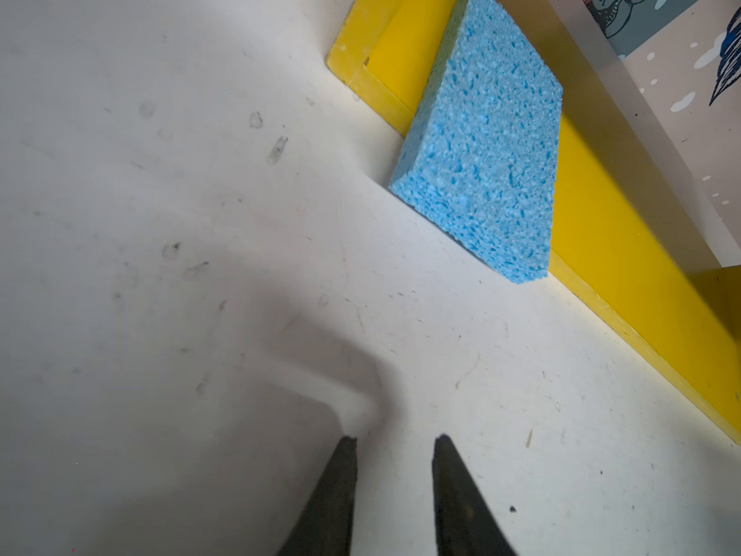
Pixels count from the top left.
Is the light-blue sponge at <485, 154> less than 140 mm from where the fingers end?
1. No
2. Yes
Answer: 2. Yes
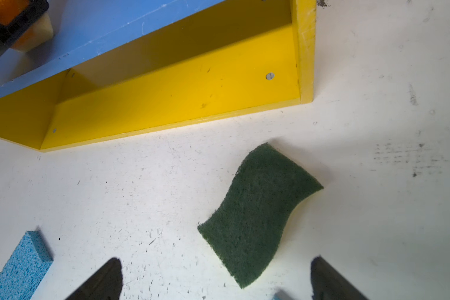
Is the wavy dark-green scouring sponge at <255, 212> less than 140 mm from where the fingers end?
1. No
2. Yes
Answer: 2. Yes
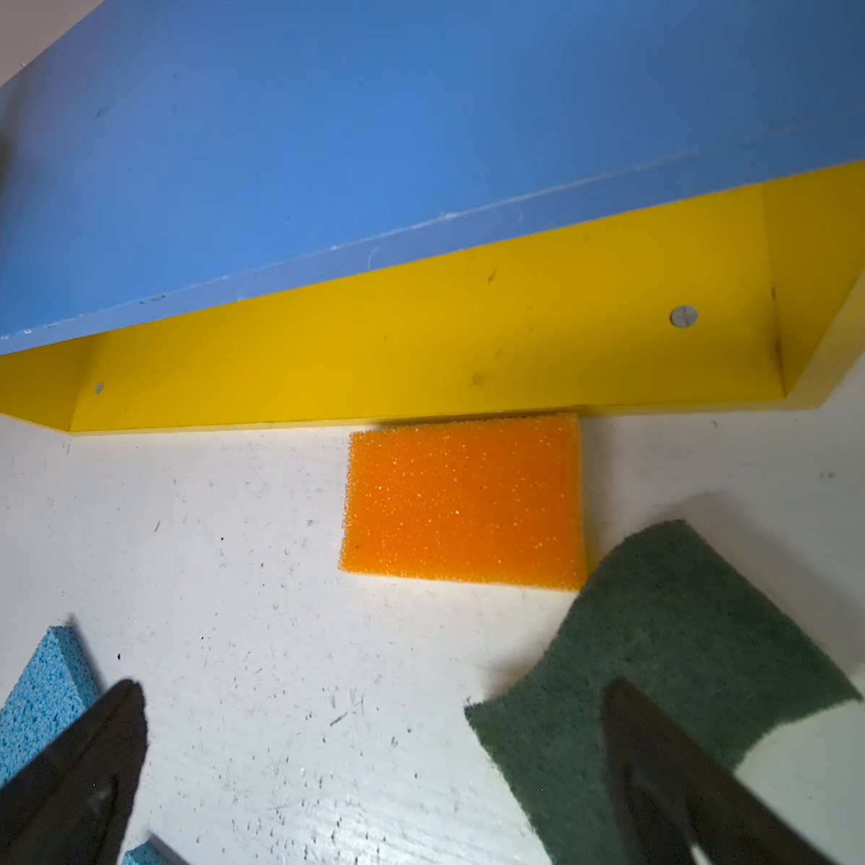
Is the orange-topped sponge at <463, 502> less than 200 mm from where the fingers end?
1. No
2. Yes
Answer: 2. Yes
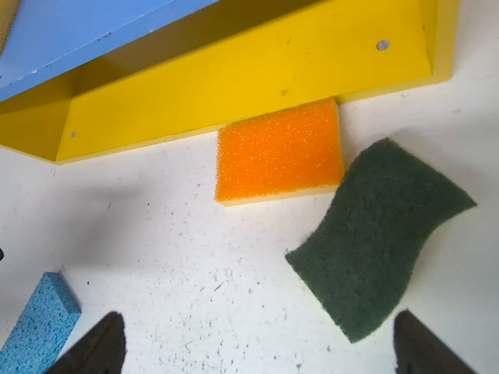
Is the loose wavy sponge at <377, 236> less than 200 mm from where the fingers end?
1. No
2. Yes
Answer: 2. Yes
